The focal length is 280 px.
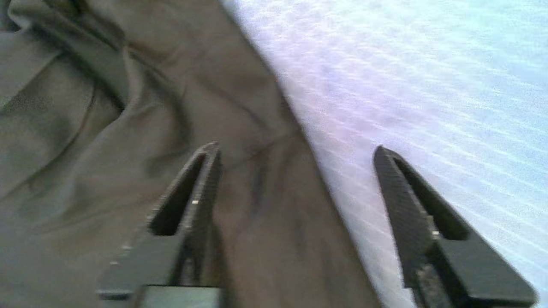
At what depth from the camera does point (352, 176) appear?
134mm

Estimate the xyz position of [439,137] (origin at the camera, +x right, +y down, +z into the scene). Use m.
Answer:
(0.074, -0.008, 0.123)

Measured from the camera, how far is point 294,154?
0.129m

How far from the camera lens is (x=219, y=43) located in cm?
13.0

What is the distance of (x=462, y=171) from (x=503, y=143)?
1.9cm

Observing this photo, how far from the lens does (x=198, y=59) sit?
132 mm

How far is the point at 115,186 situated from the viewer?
5.24 inches

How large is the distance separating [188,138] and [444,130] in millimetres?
118

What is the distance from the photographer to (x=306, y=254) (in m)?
0.122

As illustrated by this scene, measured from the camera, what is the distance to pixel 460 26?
0.385ft

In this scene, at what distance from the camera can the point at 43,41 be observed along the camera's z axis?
0.444ft

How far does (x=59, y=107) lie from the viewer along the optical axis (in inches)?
5.30

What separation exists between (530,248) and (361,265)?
0.227 feet

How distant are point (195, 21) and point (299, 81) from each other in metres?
0.058

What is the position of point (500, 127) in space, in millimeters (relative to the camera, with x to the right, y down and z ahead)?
(95, -12, 116)

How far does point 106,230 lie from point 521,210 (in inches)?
7.48

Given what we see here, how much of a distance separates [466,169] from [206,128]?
4.67 inches

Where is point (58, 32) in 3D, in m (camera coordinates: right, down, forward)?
(-0.106, -0.060, 0.135)
